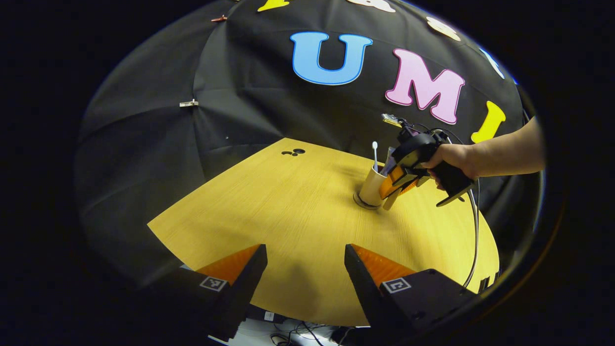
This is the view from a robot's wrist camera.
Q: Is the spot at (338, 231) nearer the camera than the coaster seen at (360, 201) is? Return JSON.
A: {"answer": true}
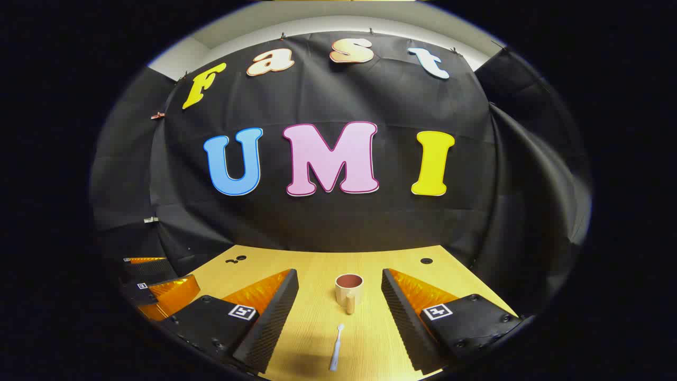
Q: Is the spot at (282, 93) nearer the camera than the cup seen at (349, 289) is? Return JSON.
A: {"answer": false}
